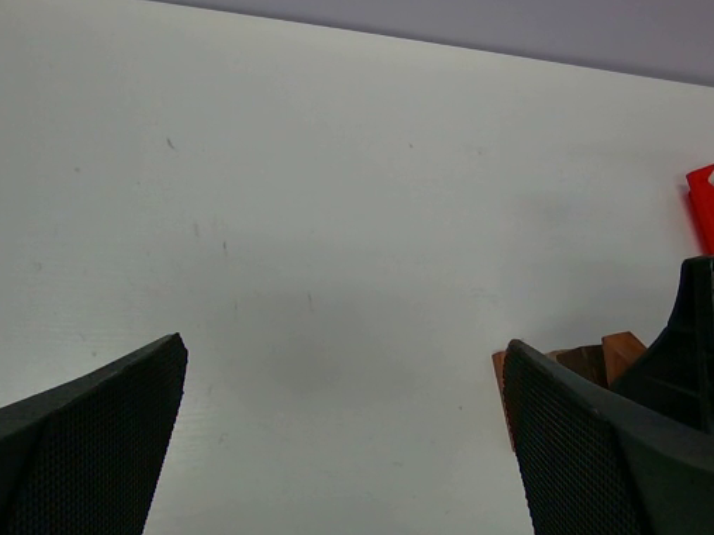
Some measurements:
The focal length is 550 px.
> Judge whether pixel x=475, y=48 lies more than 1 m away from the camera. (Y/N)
N
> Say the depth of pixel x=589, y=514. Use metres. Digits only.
0.088
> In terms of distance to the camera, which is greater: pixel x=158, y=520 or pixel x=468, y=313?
pixel x=468, y=313
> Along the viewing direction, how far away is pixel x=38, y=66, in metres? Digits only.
0.490
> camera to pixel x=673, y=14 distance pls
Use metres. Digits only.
0.653
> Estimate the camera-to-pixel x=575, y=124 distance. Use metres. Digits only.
0.665
